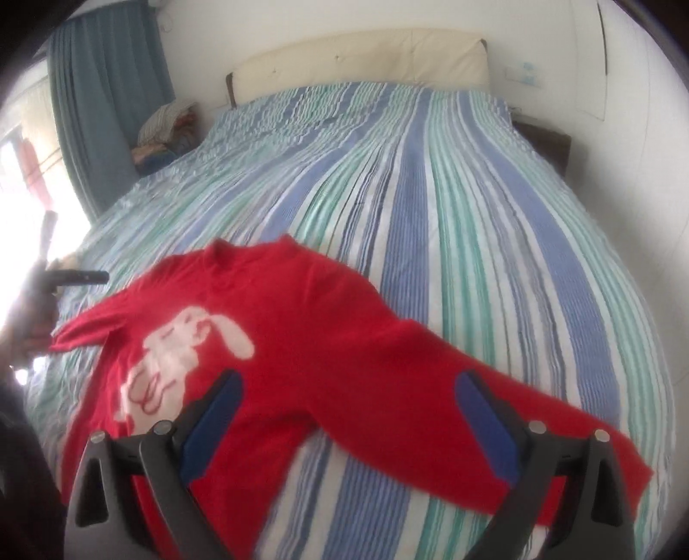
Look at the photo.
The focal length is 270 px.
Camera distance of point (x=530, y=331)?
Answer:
21.2 cm.
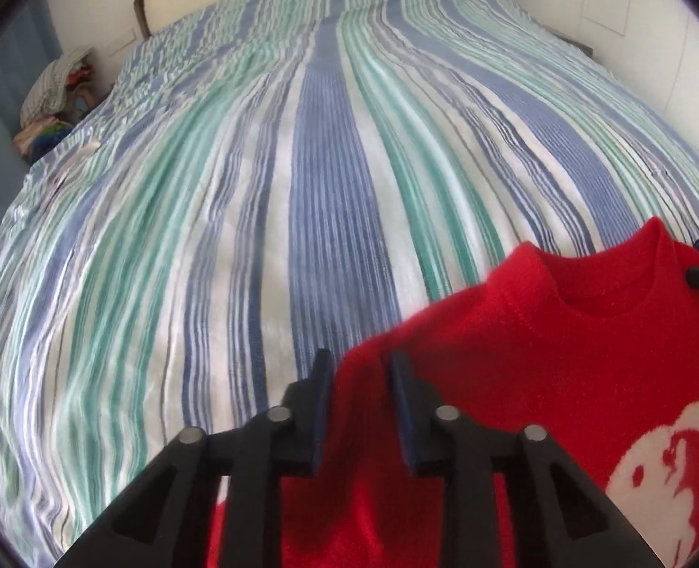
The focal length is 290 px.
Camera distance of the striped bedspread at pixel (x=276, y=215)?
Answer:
16.8 cm.
